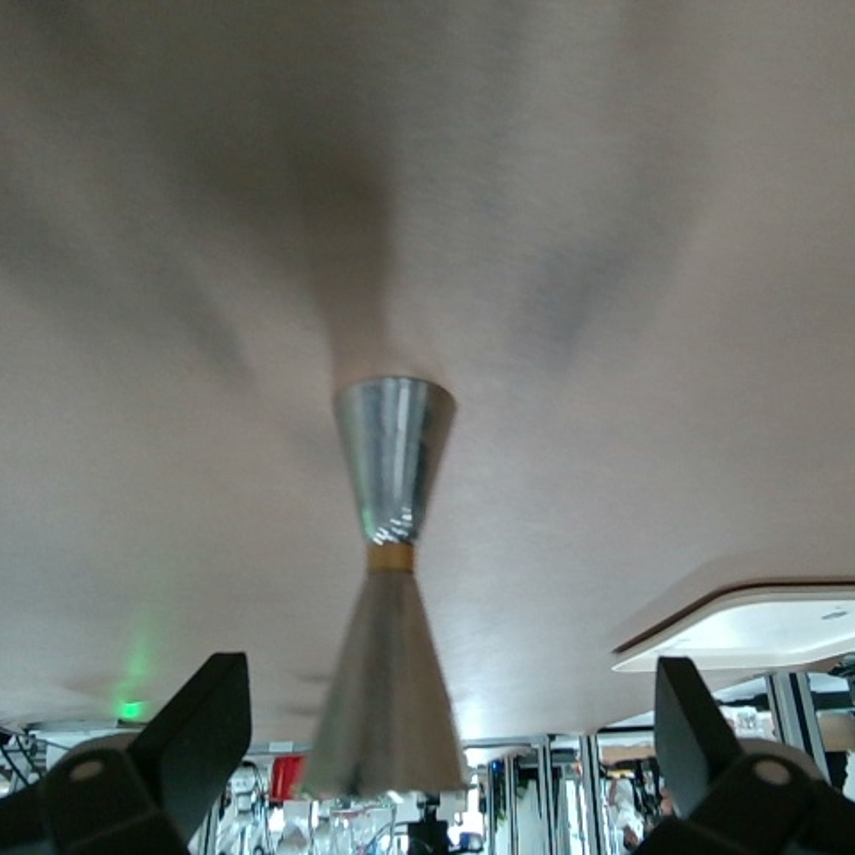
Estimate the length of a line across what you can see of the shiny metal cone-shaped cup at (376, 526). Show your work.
Physical size ≈ 11.5 cm
Opposite edges: (372, 380), (384, 791)
Size in pixels = √((384 - 372)² + (791 - 380)²) = 411 px
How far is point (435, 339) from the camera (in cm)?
19.6
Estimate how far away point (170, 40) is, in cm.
11.5
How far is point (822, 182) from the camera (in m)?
0.149
